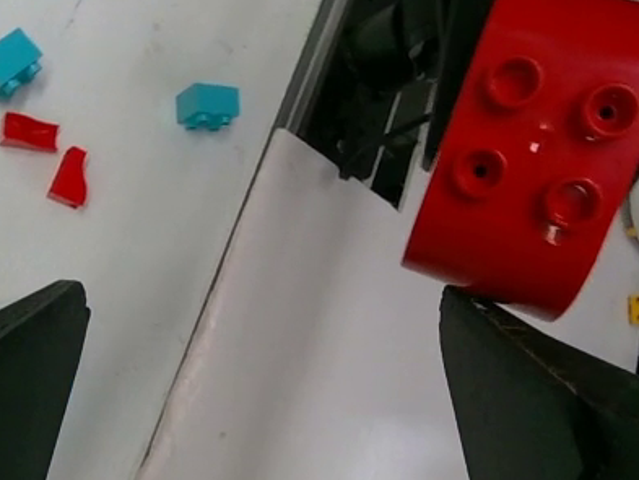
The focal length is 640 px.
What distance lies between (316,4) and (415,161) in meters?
0.156

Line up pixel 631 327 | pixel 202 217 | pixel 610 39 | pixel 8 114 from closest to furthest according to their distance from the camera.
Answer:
pixel 610 39 < pixel 8 114 < pixel 202 217 < pixel 631 327

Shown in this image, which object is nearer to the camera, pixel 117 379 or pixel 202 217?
pixel 117 379

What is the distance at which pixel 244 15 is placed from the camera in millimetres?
466

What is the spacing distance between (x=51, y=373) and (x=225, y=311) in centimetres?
30.0

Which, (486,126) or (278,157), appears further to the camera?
(278,157)

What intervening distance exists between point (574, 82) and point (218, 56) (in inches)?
14.72

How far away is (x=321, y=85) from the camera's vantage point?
0.492m

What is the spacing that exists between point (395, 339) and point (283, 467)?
138 mm

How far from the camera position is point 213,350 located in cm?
42.0

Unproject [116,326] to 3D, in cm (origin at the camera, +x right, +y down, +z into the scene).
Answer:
(-12.5, 5.3, 38.6)

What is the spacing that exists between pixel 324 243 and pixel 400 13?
176 millimetres

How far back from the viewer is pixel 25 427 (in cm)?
11.5

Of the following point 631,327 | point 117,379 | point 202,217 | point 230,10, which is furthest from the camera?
point 631,327

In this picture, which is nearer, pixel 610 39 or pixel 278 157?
pixel 610 39

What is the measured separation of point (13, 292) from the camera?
35.3 centimetres

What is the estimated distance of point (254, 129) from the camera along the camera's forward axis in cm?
46.0

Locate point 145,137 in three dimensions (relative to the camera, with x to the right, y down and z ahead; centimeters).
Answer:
(-11.4, -6.7, 41.0)

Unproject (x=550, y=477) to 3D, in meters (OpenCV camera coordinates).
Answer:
(0.032, 0.033, 0.090)

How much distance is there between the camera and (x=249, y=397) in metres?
0.432

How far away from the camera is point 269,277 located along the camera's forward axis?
1.479 ft

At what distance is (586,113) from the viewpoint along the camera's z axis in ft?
0.350

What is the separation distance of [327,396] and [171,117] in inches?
8.96
